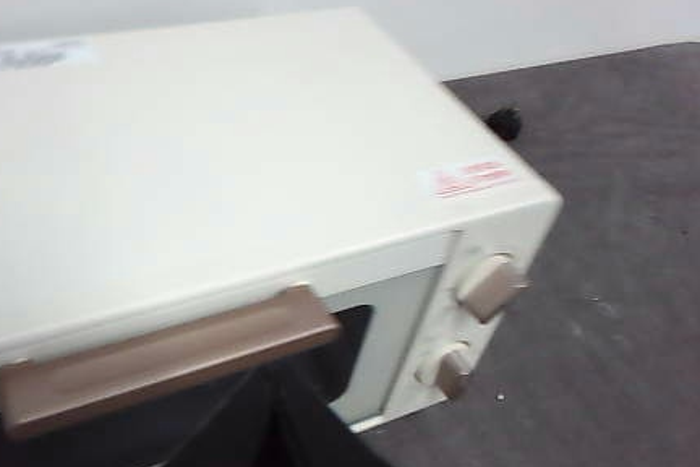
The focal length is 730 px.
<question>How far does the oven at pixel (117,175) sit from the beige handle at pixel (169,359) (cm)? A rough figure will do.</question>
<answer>10cm</answer>
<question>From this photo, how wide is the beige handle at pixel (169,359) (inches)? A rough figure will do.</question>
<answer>1in</answer>
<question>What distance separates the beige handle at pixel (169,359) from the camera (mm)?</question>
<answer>284mm</answer>
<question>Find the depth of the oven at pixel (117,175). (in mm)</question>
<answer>335mm</answer>
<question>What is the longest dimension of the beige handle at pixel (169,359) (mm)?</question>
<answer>133mm</answer>
